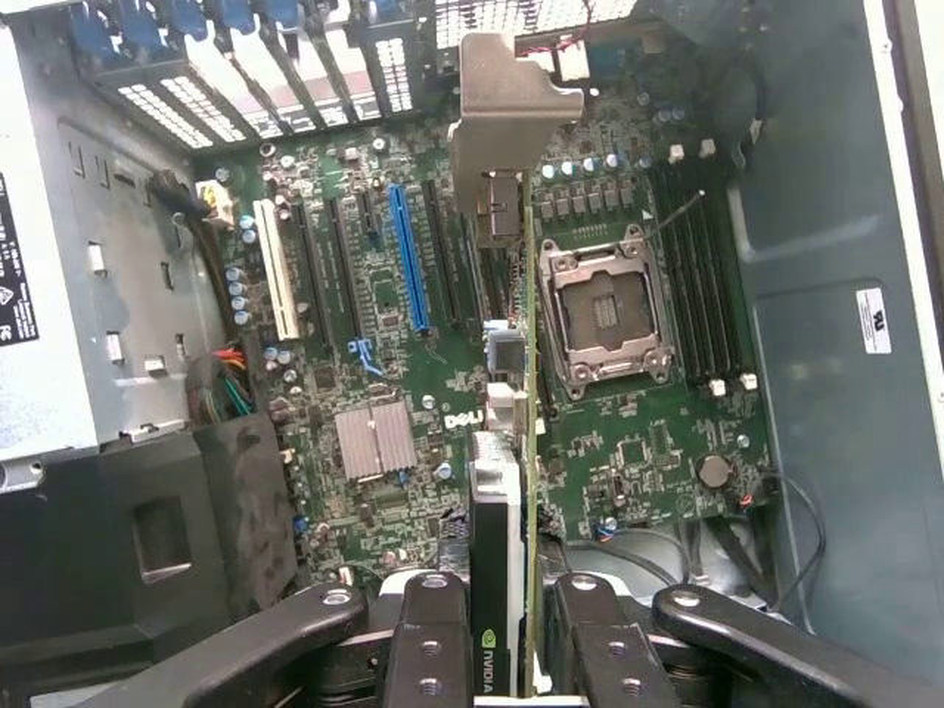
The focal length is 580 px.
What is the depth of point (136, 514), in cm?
22.9
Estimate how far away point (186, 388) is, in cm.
29.8
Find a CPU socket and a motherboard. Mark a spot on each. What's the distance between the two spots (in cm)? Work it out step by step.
CPU socket: at (601, 291), depth ~ 36.8 cm
Motherboard: at (369, 294), depth ~ 36.7 cm
Gap in the image plane ~ 14.6 cm
Depth gap = 36.8 - 36.7 = 0.1 cm
Total distance = sqrt(gap in the image plane**2 + depth gap**2) = sqrt(14.6**2 + 0.1**2) = 14.6 cm
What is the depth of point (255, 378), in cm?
34.7
